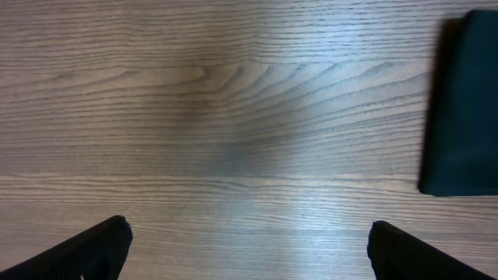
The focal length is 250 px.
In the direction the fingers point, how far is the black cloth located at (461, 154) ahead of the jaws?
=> 6.2 in or so.
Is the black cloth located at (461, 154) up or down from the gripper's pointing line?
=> The gripper should go down.
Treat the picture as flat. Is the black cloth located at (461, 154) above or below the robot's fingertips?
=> In the picture, the black cloth located at (461, 154) is above the robot's fingertips.
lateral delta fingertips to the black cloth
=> 8.7 in right, approximately.
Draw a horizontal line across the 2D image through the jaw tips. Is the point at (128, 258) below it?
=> Yes.
